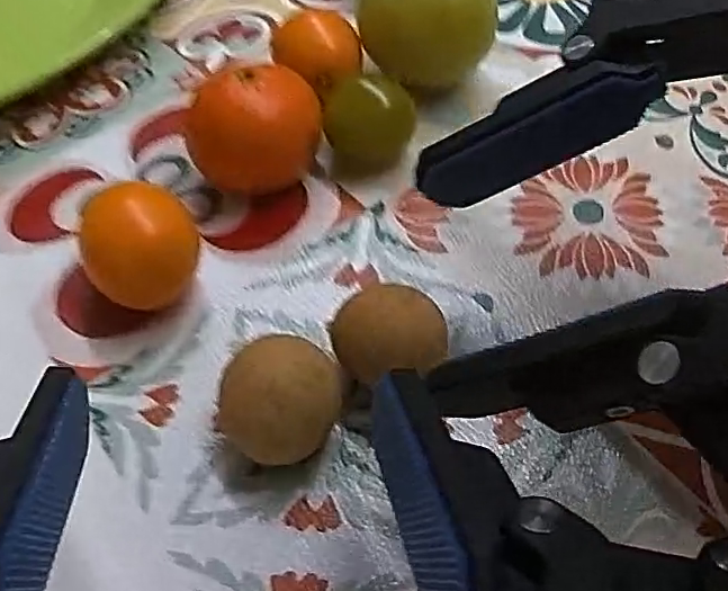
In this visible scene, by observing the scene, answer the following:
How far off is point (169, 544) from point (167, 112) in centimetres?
15.3

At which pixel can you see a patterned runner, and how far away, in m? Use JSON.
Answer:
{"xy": [632, 232], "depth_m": 0.196}

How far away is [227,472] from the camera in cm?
15.5

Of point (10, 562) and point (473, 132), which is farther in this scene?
point (473, 132)

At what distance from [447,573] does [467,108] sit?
180 millimetres

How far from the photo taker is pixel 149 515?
148 mm

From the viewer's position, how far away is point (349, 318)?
6.16 inches

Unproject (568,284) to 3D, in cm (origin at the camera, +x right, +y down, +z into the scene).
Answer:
(5.7, -0.2, 18.6)

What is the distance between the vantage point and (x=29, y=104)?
0.239m

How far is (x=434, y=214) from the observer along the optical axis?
7.93 inches

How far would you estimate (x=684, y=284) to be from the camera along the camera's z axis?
185 millimetres

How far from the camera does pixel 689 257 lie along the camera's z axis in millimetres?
190

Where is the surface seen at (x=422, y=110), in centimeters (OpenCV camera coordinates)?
(2.1, -6.2, 23.0)

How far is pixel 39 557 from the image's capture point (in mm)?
85

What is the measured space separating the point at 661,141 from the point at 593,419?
14.5 cm

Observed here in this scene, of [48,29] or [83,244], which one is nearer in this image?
[83,244]

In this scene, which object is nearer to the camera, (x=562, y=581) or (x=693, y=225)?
(x=562, y=581)

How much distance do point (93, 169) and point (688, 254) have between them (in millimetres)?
192
